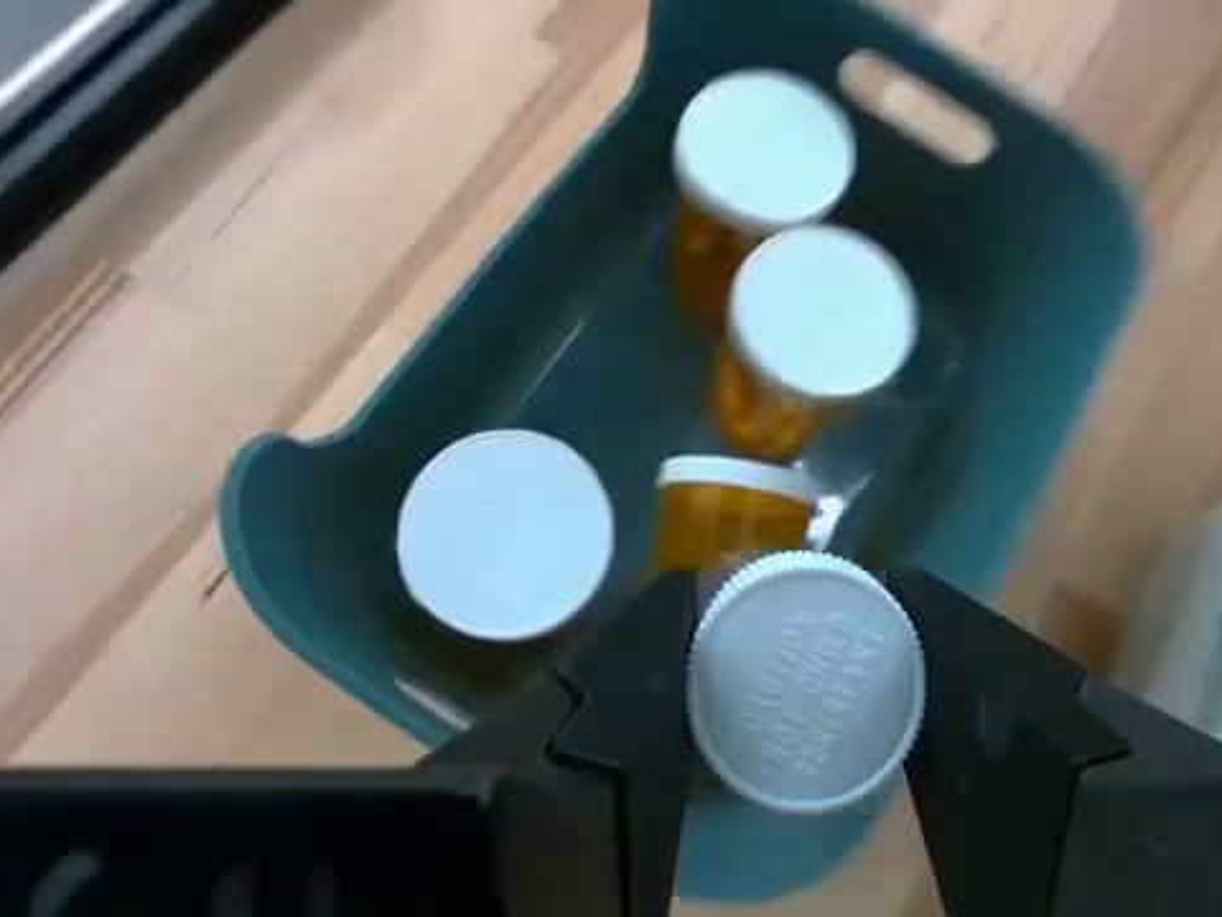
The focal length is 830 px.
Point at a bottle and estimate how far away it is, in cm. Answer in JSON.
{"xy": [803, 686], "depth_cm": 8.5}
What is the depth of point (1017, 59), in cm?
31.9
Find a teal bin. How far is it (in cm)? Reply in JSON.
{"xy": [1065, 383], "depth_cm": 20.4}
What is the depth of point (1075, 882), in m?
0.058
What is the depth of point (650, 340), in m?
0.259
